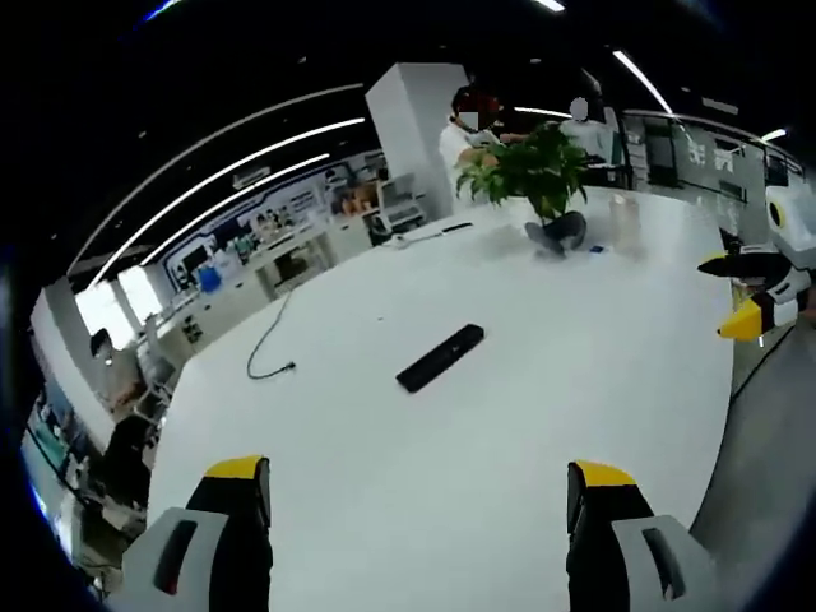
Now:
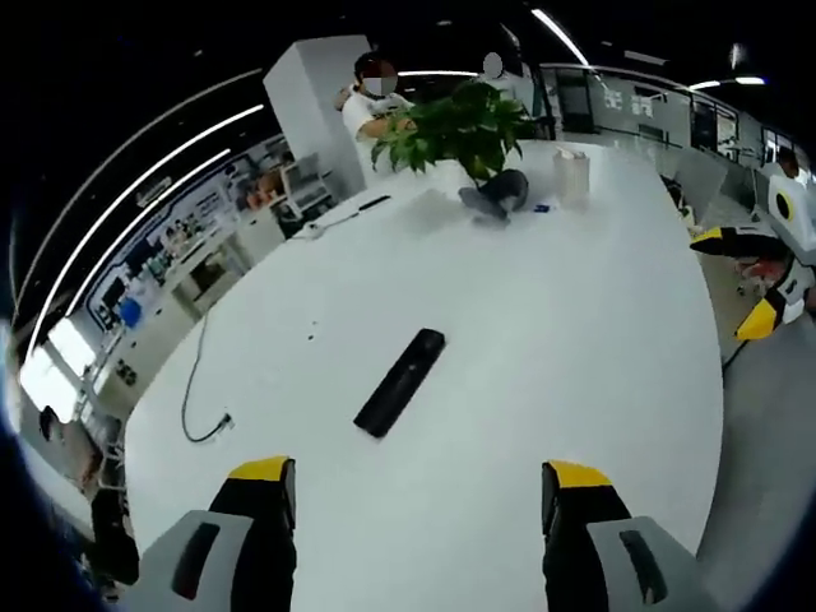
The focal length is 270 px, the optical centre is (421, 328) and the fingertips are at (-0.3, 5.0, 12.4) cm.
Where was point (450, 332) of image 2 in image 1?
[491, 329]
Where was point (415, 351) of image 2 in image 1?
[458, 338]
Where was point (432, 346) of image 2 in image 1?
[473, 337]
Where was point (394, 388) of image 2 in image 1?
[434, 360]
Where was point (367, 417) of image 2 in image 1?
[408, 377]
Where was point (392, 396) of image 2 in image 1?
[431, 366]
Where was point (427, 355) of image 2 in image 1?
[467, 342]
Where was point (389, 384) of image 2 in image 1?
[431, 357]
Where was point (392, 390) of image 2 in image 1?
[432, 362]
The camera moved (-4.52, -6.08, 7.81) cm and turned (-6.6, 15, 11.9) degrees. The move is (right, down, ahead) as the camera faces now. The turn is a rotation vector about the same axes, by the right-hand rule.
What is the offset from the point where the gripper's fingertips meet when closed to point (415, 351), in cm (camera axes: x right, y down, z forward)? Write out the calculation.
In image 1: (458, 338)
Lens distortion: small
With the camera's turn undone = (458, 338) rotated by (6.6, -15, -11.9) degrees = (385, 306)
Shift in y = 306 − 351 = -45 px
Pixels from centre = 306 − 328 = -22 px
Depth = (focal length × move down − pixels from centre × move ahead) / shift = (270 × (-6.08) − (-22) × 7.81) / (-45) = (-1641.6 − (-171.82)) / (-45) = -1469.78 / (-45) = 32.7 cm
Right of the camera = (x − centre x) × depth / focal length = (415 − 421) × 32.7 / 270 = -0.7 cm
Down from the camera = (y − centre y) × depth / focal length = (351 − 328) × 32.7 / 270 = 2.8 cm
From the fingertips = (right, down, depth) − fingertips = (-0.7, 2.8, 32.7) − (-0.3, 5.0, 12.4) = (-0.4, -2.2, 20.3) cm
Is that point where the fingertips would close? no
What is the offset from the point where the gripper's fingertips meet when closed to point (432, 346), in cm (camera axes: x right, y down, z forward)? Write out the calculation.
In image 1: (473, 337)
Lens distortion: small
With the camera's turn undone = (473, 337) rotated by (6.6, -15, -11.9) degrees = (400, 302)
Shift in y = 302 − 346 = -44 px
Pixels from centre = 302 − 328 = -26 px
Depth = (focal length × move down − pixels from centre × move ahead) / shift = (270 × (-6.08) − (-26) × 7.81) / (-44) = (-1641.6 − (-203.06)) / (-44) = -1438.54 / (-44) = 32.7 cm
Right of the camera = (x − centre x) × depth / focal length = (432 − 421) × 32.7 / 270 = 1.3 cm
Down from the camera = (y − centre y) × depth / focal length = (346 − 328) × 32.7 / 270 = 2.2 cm
From the fingertips = (right, down, depth) − fingertips = (1.3, 2.2, 32.7) − (-0.3, 5.0, 12.4) = (1.6, -2.8, 20.3) cm
Is that point where the fingertips would close? no
